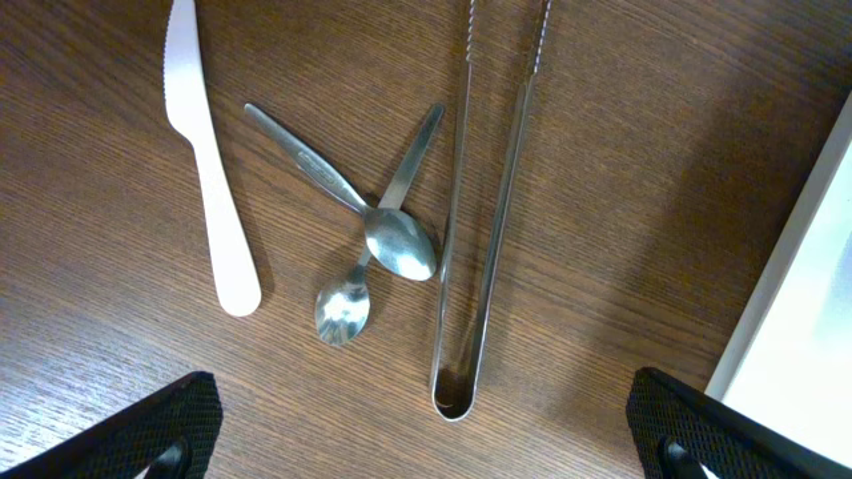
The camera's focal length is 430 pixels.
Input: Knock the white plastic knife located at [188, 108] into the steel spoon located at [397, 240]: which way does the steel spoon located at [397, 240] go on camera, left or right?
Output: Right
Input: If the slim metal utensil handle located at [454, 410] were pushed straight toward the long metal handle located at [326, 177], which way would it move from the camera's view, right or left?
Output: Left
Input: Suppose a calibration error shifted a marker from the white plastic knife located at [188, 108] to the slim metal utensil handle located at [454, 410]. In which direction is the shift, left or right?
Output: Right
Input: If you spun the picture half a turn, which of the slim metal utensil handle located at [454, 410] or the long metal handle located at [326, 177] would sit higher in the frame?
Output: The slim metal utensil handle
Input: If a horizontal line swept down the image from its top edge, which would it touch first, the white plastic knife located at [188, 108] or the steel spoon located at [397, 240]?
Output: The white plastic knife
